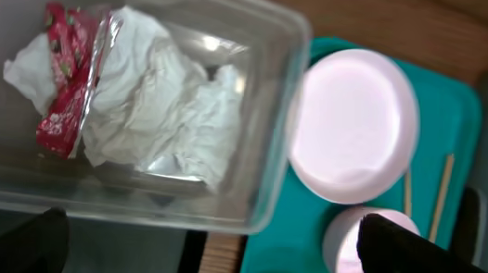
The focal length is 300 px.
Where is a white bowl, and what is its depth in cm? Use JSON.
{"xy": [353, 114], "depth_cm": 37.7}
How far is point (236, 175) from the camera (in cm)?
34.0
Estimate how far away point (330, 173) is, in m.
0.376
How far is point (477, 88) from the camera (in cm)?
43.3
